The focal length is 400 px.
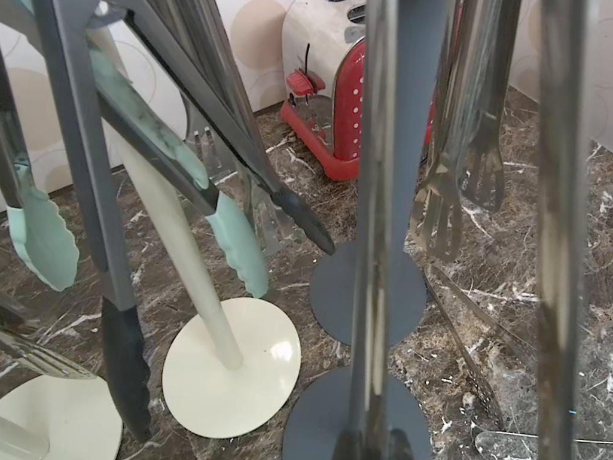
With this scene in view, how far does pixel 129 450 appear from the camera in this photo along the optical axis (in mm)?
406

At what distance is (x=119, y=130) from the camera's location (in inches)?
7.17

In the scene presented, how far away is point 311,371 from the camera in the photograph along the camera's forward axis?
43.0 centimetres

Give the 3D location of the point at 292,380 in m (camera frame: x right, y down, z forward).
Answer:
(-0.011, 0.145, 0.422)

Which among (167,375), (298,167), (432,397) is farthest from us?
(298,167)

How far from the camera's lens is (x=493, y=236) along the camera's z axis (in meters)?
0.507

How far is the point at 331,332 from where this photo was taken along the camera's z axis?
44.8 centimetres

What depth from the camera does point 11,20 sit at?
0.148 m

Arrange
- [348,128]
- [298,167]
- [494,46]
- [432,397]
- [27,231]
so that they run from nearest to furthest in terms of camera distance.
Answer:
[494,46], [27,231], [432,397], [348,128], [298,167]

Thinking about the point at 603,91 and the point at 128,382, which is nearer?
the point at 128,382

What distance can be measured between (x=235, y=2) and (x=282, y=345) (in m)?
0.464

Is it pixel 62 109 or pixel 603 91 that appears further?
pixel 603 91

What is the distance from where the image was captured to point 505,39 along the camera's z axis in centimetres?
21.0

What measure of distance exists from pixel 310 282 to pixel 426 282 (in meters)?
0.141

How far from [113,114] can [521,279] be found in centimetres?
46.1

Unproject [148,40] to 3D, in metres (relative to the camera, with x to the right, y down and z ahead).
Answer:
(-0.057, -0.066, 0.161)

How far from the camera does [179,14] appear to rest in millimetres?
189

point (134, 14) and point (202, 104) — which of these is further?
point (202, 104)

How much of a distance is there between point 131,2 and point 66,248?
19.9 centimetres

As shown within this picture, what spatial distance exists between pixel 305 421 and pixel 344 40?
0.390 m

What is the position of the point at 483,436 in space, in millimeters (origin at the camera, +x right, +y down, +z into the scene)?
(174, 189, 372)

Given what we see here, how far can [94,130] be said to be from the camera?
0.524 ft

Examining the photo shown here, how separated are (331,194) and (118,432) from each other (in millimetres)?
348
